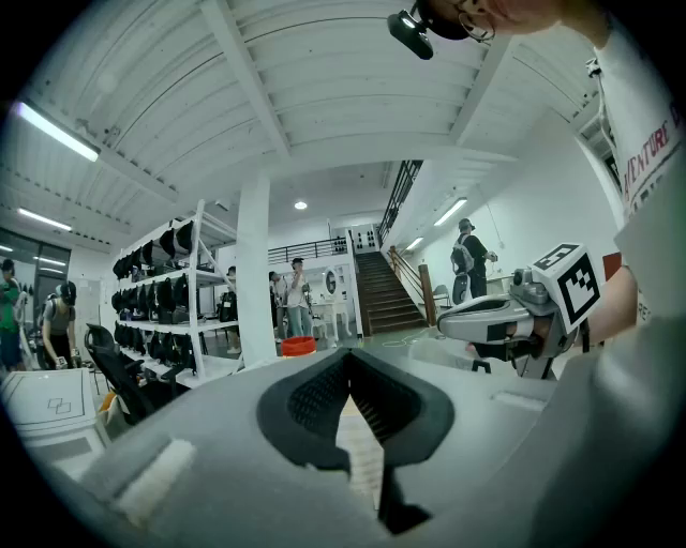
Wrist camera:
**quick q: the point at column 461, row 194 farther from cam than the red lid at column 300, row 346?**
yes

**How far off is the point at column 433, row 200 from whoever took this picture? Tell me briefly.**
Approximately 9.8 feet.

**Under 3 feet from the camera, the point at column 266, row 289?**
no

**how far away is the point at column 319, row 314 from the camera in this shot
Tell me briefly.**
It's roughly 10.8 feet from the lens.

